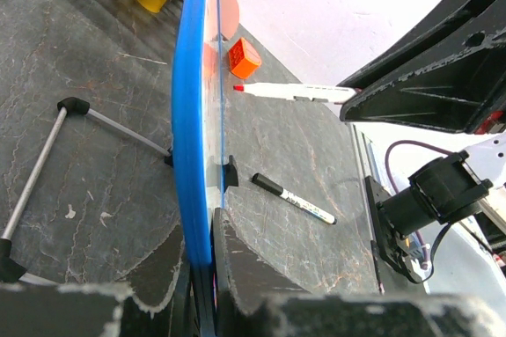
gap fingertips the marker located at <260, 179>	10.9 inches
